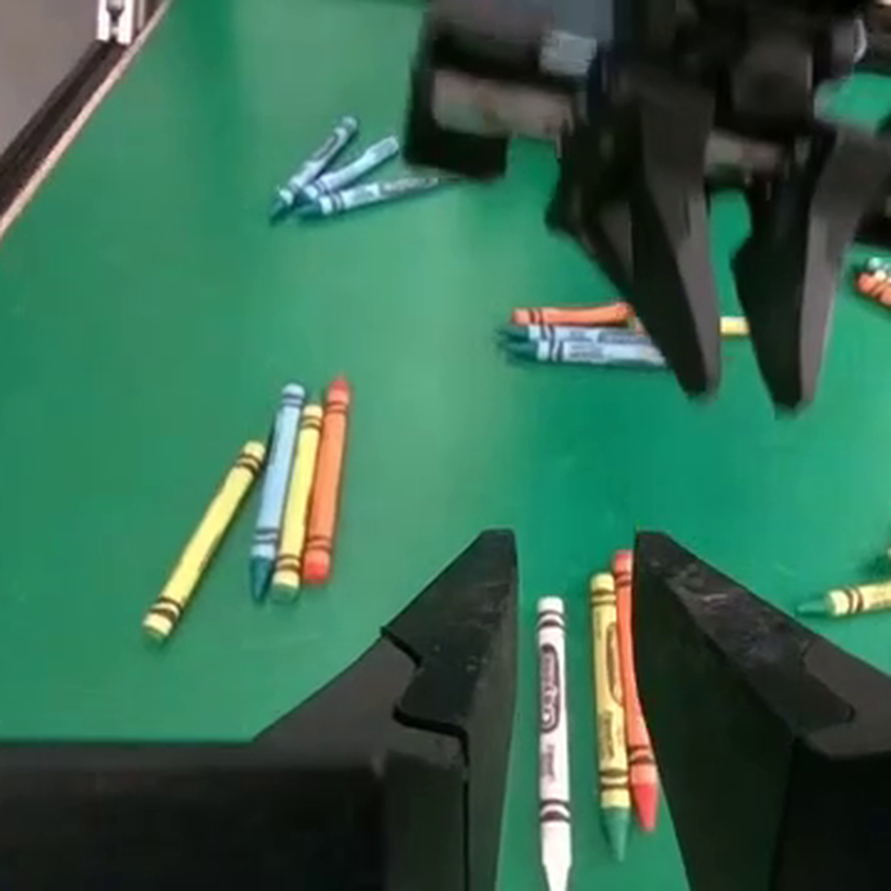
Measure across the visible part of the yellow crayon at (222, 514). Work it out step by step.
Actual size ≈ 7.8 cm
Edge pixels: (151, 636), (263, 444)
Apparent size = √((263 - 151)² + (636 - 444)²) = 222 px
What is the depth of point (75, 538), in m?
0.274
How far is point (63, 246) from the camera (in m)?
0.356
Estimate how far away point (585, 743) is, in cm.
25.4
